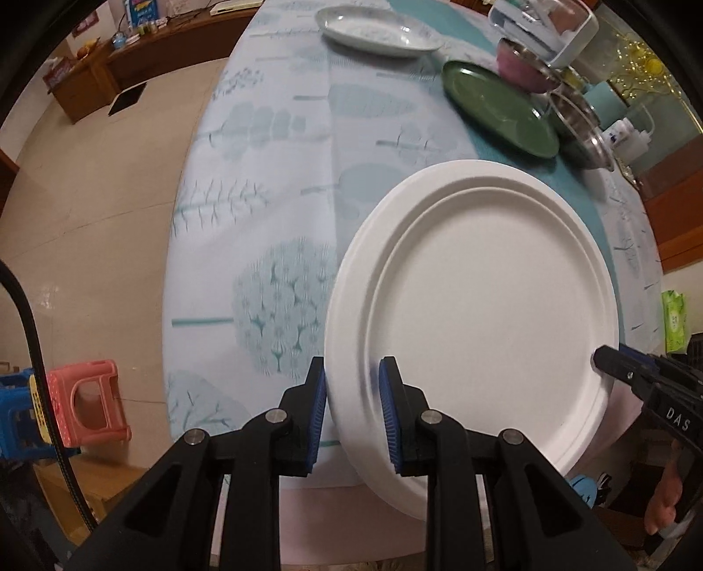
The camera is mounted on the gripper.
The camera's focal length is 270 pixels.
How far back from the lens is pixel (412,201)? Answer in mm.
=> Approx. 123 mm.
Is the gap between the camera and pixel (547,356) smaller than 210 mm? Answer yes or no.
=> Yes.
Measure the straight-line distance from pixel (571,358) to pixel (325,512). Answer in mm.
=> Approx. 198 mm.
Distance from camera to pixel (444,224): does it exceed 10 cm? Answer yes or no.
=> Yes.
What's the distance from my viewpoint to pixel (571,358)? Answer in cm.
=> Approx. 13.9 cm.
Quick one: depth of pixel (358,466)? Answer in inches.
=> Approx. 4.1 in.
